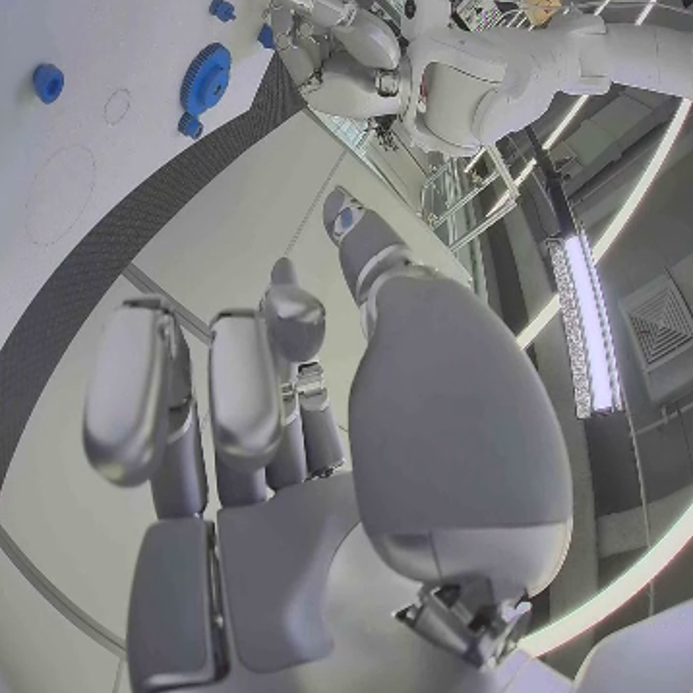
Is point (167,186) less than 100 millimetres away from where the picture was taken? Answer yes or no.
No.
Is point (241,124) less than 260 millimetres away from where the picture was taken? Answer yes or no.
No.
Is point (370,202) less than 700 millimetres away from where the picture was taken? Answer yes or no.
No.
Is point (256,113) less than 900 millimetres away from where the picture was taken? Answer yes or no.
Yes.
Is point (190,192) less than 600 millimetres away from where the picture was taken? Answer yes or no.
Yes.
